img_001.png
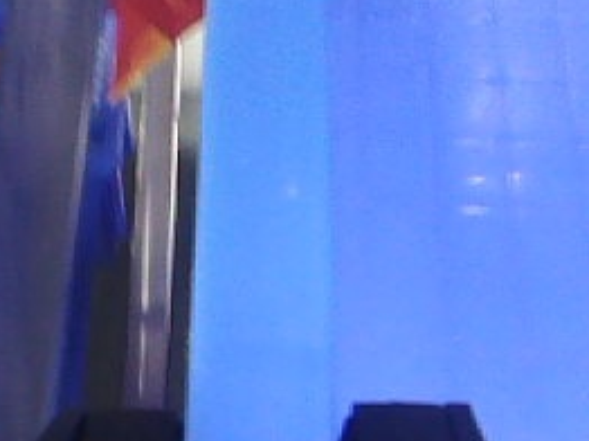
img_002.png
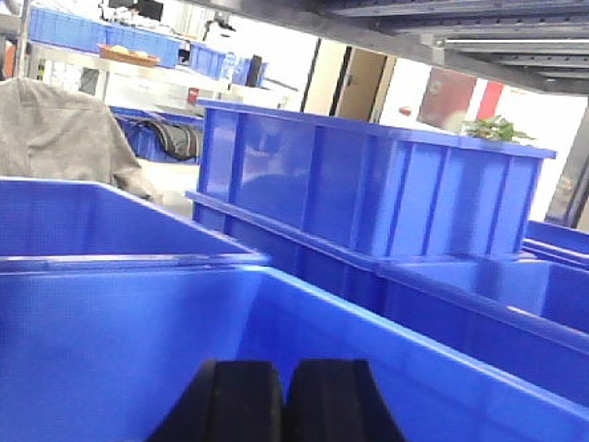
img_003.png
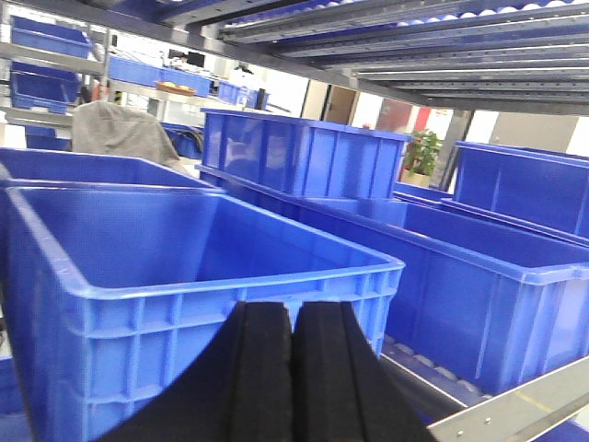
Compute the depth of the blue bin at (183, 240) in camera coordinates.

71.7 centimetres

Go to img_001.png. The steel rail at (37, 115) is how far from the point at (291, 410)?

28.4 centimetres

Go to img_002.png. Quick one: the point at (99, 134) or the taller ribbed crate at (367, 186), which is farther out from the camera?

The point at (99, 134)

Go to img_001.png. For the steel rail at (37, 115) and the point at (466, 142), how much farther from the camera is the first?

6.1 centimetres

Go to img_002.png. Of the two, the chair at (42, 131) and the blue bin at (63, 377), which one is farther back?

The chair

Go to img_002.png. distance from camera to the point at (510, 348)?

60.7 centimetres

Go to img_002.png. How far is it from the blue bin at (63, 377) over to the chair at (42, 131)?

156.3 centimetres

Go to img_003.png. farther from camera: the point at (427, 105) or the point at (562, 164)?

The point at (427, 105)

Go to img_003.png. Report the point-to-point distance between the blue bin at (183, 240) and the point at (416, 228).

55.5 centimetres

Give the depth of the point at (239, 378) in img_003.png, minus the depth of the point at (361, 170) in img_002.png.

-70.0 centimetres

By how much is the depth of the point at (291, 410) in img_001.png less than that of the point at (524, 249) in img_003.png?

75.1 centimetres

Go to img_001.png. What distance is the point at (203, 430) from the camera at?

10.7 centimetres

